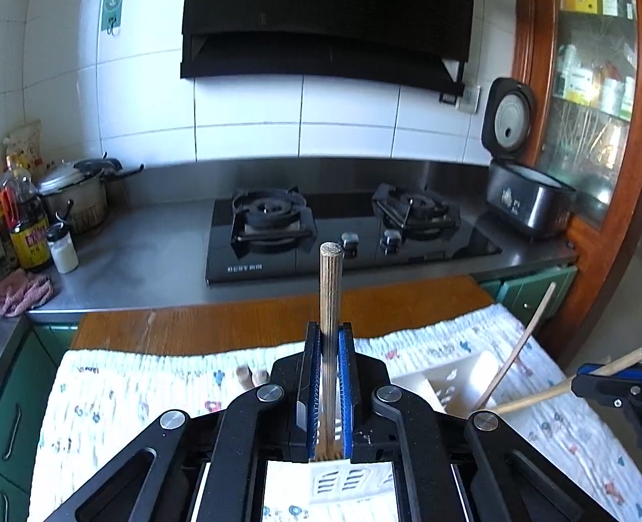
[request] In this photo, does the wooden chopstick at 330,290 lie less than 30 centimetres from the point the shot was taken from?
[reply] Yes
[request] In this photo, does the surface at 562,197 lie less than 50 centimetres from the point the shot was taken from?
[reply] No
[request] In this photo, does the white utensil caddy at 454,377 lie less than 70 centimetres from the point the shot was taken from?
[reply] Yes
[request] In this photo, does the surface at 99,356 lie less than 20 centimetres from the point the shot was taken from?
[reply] No
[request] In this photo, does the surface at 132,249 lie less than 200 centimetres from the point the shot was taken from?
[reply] Yes
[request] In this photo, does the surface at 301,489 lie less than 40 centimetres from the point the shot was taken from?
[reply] Yes
